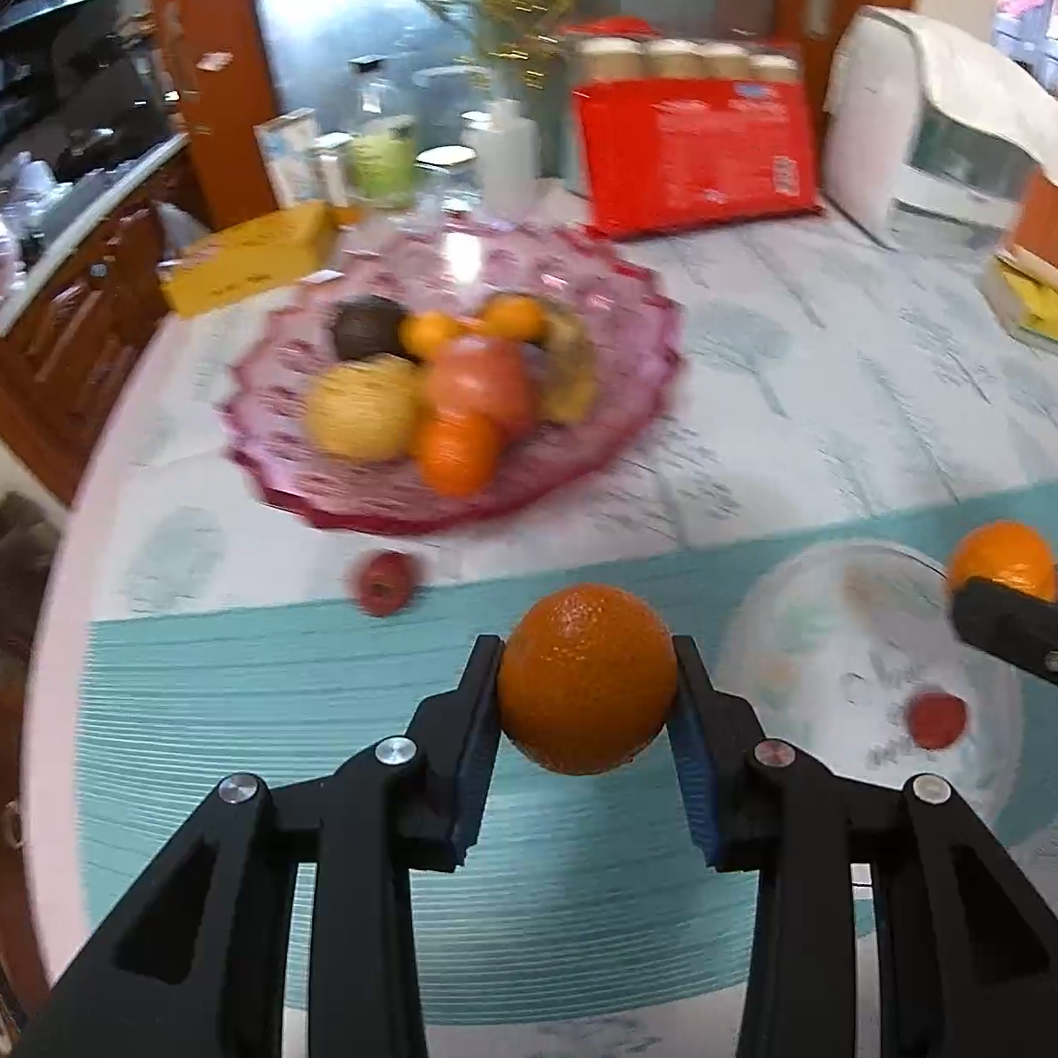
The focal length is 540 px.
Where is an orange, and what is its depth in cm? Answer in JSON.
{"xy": [586, 679], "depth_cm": 9.4}
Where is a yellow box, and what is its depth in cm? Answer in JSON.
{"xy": [282, 247], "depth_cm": 41.6}
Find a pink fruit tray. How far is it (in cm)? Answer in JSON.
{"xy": [450, 267], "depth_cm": 37.0}
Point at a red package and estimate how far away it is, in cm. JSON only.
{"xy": [677, 153], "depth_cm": 40.0}
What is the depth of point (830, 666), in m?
0.253
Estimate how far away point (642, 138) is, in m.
0.384
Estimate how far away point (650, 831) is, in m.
0.214
